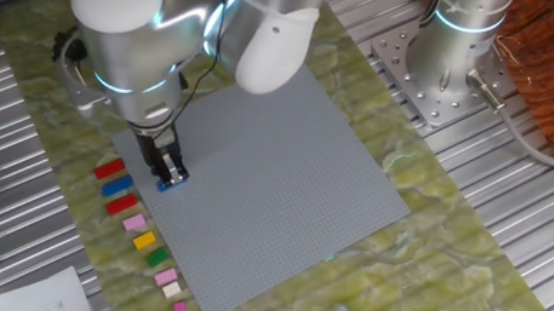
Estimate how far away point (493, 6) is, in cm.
103.5
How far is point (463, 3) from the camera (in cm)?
103.8
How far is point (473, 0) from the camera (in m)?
1.02
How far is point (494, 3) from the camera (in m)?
1.03
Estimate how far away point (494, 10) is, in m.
1.05
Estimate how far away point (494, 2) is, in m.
1.03
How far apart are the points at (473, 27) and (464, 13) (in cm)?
3.4
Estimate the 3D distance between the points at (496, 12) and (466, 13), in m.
0.05
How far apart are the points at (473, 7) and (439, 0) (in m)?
0.07
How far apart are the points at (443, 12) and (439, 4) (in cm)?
1.5
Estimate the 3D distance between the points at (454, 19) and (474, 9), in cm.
4.2
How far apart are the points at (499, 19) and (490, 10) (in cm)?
4.4
